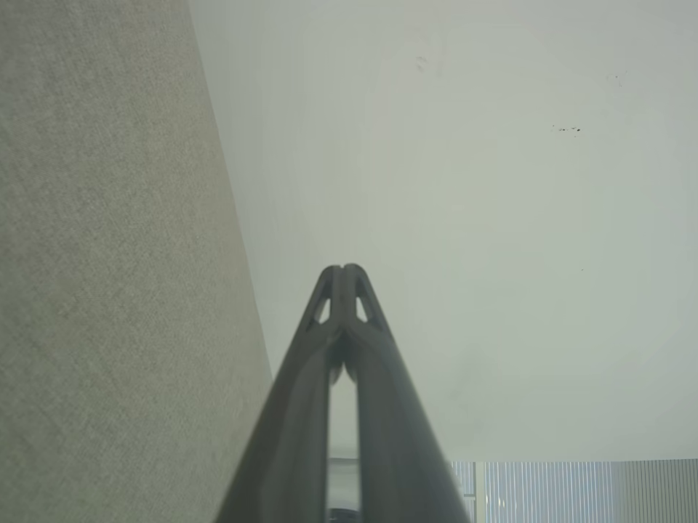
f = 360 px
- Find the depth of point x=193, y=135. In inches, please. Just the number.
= 10.6
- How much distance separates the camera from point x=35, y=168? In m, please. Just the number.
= 0.142
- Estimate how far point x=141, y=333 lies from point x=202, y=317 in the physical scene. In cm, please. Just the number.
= 7.8
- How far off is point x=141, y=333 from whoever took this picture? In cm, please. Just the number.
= 21.4
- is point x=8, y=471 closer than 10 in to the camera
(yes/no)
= Yes
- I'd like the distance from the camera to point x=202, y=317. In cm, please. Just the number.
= 29.1
